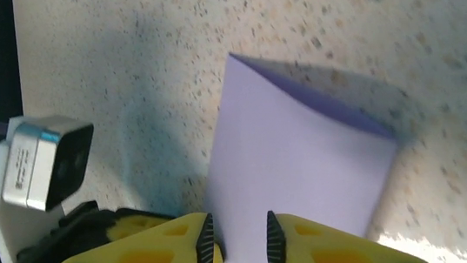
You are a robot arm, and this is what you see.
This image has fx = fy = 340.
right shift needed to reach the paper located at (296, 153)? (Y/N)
Y.
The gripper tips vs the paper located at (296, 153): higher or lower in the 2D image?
Lower.
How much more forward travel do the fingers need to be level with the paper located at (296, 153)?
Approx. 55 mm.
